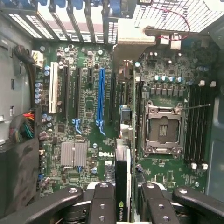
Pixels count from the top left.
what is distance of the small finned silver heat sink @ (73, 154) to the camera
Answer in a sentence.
Looking through the camera, the small finned silver heat sink @ (73, 154) is about 0.323 meters away.

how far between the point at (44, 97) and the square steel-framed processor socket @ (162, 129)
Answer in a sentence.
distance from the point at (44, 97) to the square steel-framed processor socket @ (162, 129) is roughly 0.216 meters

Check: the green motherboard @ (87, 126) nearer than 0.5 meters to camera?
Yes.

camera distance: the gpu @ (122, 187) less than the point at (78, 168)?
Yes.

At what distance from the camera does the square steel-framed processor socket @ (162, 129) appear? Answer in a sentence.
Looking through the camera, the square steel-framed processor socket @ (162, 129) is about 0.330 meters away.

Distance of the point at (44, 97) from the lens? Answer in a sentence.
The distance between the lens and the point at (44, 97) is 0.323 meters.

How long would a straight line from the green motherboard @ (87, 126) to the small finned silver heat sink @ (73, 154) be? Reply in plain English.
Straight-line distance, the green motherboard @ (87, 126) to the small finned silver heat sink @ (73, 154): 0.055 meters.

